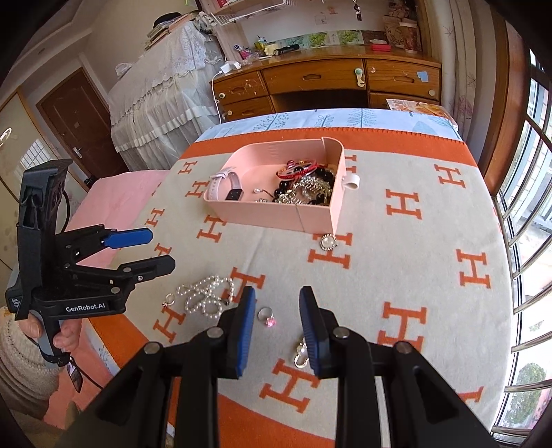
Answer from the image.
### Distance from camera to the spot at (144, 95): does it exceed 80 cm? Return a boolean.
true

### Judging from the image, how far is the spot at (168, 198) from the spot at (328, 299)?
37.8 cm

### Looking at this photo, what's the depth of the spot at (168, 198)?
40.3 cm

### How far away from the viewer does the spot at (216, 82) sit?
91.8 cm

